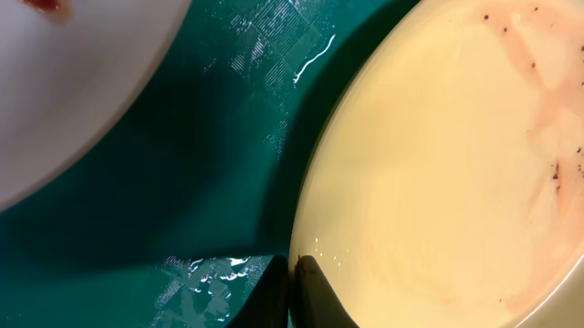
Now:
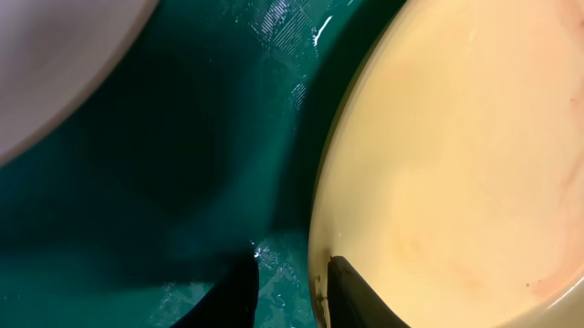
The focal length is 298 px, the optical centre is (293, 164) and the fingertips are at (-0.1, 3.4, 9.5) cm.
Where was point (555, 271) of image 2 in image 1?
[528, 285]
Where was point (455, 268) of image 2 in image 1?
[432, 284]
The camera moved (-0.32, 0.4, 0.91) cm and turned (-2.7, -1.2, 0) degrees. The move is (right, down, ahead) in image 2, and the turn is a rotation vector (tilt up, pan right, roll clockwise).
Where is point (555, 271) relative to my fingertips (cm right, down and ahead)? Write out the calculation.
In image 1: (528, 285)
Lens distortion: small
With the camera's turn undone = (528, 285) rotated by (2.7, 1.2, 0) degrees = (534, 271)
Parallax in x = 534 − 555 = -21 px
Pixels from centre = 534 − 293 = 241 px
Depth = (focal length × move right − pixels from centre × move ahead) / parallax = (298 × (-0.32) − 241 × 0.91) / (-21) = (-95.36 − 219.31) / (-21) = -314.67 / (-21) = 15.0 cm
Right of the camera ≈ 13.4 cm
Down from the camera ≈ 5.4 cm
Offset = (right, down, depth) − fingertips = (13.4, 5.4, 15.0) − (-0.1, 3.4, 9.5) = (13.5, 2.0, 5.5) cm
Between the fingers? no
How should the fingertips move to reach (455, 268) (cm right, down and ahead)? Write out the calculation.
In image 1: (432, 284)
Lens distortion: small
With the camera's turn undone = (432, 284) rotated by (2.7, 1.2, 0) degrees = (437, 269)
Parallax in x = 437 − 455 = -18 px
Pixels from centre = 437 − 293 = 144 px
Depth = (focal length × move right − pixels from centre × move ahead) / parallax = (298 × (-0.32) − 144 × 0.91) / (-18) = (-95.36 − 131.04) / (-18) = -226.4 / (-18) = 12.6 cm
Right of the camera ≈ 7.0 cm
Down from the camera ≈ 4.4 cm
Offset = (right, down, depth) − fingertips = (7.0, 4.4, 12.6) − (-0.1, 3.4, 9.5) = (7.1, 1.0, 3.1) cm
Between the fingers? no
